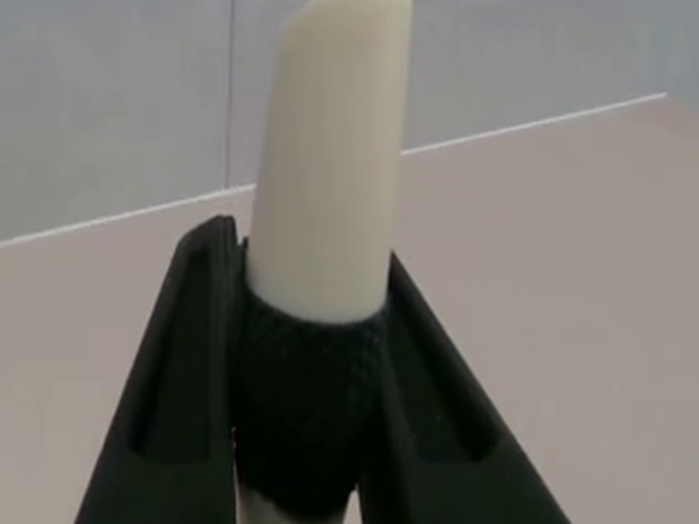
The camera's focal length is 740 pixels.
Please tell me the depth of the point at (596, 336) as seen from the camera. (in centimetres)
Roughly 63.4 centimetres from the viewpoint.
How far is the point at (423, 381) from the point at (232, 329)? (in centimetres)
They're about 2.4 centimetres apart.
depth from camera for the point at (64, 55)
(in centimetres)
It's roughly 53.6 centimetres from the lens.
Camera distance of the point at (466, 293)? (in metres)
0.633 metres, roughly.
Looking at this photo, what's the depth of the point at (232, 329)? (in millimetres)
It's 88 millimetres away.
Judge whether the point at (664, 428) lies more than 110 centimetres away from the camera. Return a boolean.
false
